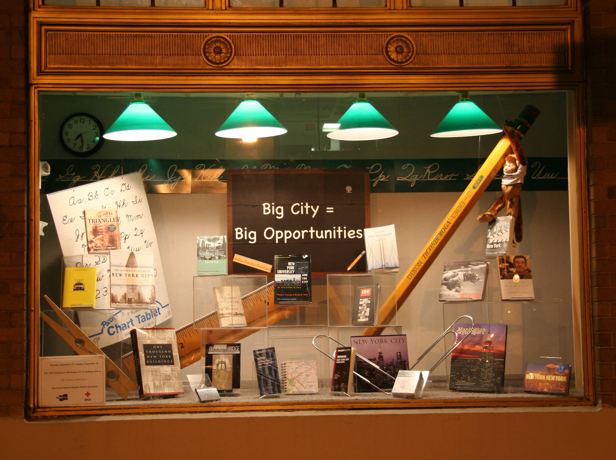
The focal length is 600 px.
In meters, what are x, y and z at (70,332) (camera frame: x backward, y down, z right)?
(-3.52, 0.60, -1.39)

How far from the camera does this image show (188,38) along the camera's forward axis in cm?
350

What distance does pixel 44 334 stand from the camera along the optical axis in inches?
134

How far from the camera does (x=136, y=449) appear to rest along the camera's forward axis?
127 inches

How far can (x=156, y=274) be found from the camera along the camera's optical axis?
3.82 metres

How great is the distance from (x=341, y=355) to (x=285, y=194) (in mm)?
1077

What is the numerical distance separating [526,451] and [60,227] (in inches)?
118

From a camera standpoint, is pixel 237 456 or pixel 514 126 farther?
pixel 514 126

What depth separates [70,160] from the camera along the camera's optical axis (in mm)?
3750

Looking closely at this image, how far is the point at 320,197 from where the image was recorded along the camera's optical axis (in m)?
3.91

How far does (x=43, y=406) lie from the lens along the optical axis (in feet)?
10.9

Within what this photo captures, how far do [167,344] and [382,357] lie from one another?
132 cm

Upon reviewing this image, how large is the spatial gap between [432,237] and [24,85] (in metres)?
2.62

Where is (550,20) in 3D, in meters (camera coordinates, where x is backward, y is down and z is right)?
(-3.56, -1.24, 1.44)

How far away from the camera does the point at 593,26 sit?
138 inches

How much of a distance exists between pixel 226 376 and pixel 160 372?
0.40 meters

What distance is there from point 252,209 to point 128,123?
945 millimetres

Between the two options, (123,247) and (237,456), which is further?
(123,247)

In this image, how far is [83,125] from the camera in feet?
12.3

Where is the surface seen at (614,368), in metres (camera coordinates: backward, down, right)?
(-3.39, 0.78, 1.73)
